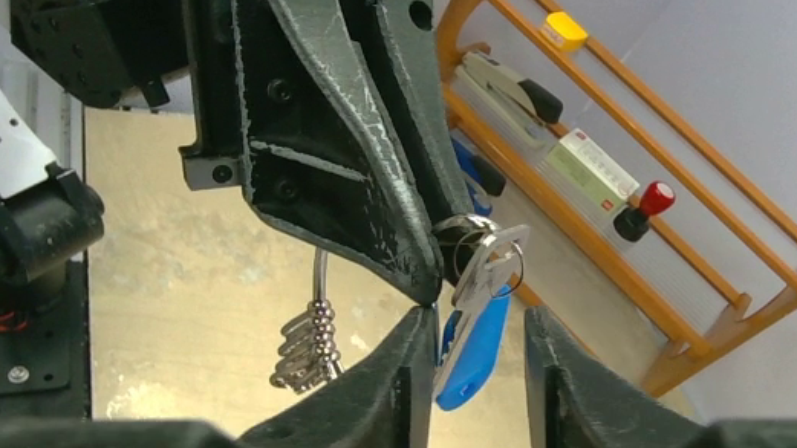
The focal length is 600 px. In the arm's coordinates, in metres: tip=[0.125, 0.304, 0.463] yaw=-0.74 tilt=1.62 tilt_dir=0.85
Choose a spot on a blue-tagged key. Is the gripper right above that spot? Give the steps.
Blue-tagged key: pixel (474, 337)
Spot straight below the gripper: (479, 316)
Error right in the image ≈ 0.001 m
Error up in the image ≈ -0.004 m
Image right, in the arm's axes = (cos(yaw), sin(yaw)) = (cos(-0.74), sin(-0.74)) = (0.738, -0.674)
Image up, in the arm's axes = (-sin(yaw), cos(yaw)) = (0.674, 0.738)
Move = error right × image right + error up × image up = 0.001 × (0.738, -0.674) + (-0.004) × (0.674, 0.738) = (-0.002, -0.004) m
Target = tip + move = (0.125, 0.304) + (-0.002, -0.004) = (0.123, 0.300) m
Distance to move = √((-0.002)² + (-0.004)²) = 0.004 m
Lined up (within 0.02 m)? 0.004 < 0.02, so yes
